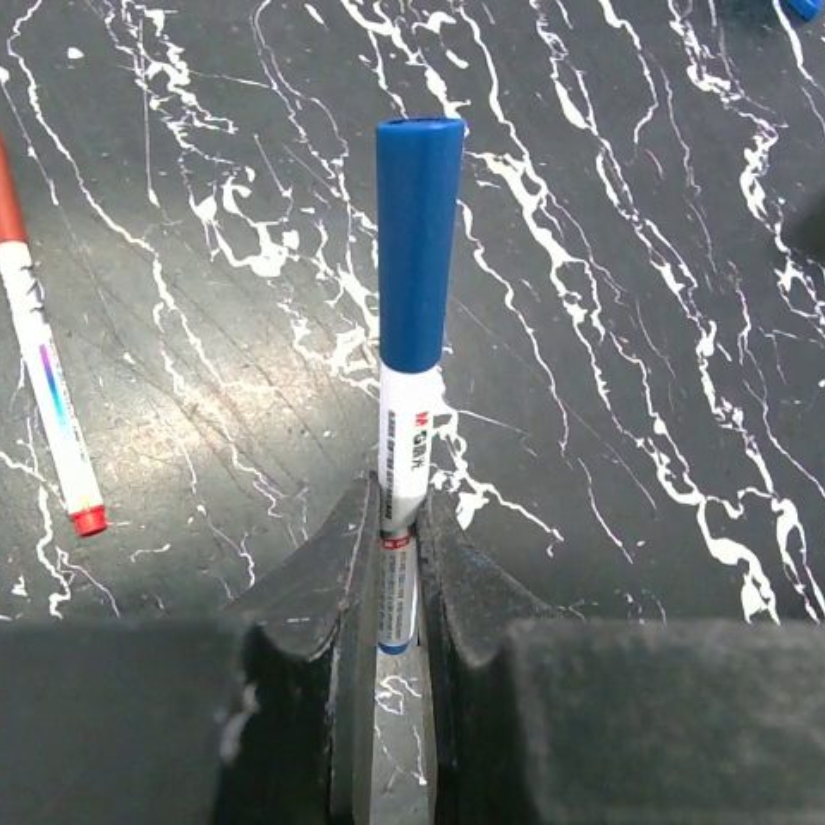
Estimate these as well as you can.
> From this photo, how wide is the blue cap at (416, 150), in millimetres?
Approx. 11 mm
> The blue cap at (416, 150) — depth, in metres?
Approx. 0.089 m
